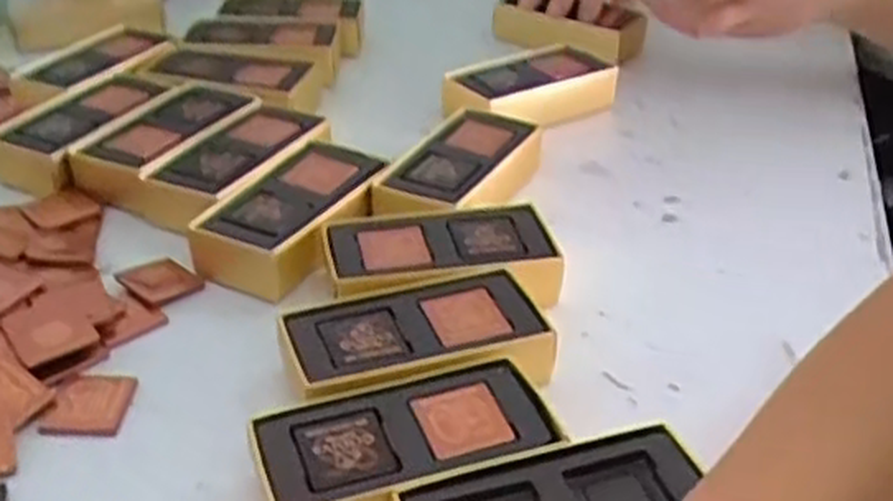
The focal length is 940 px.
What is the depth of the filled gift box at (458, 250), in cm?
47.7
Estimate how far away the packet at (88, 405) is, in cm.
41.5
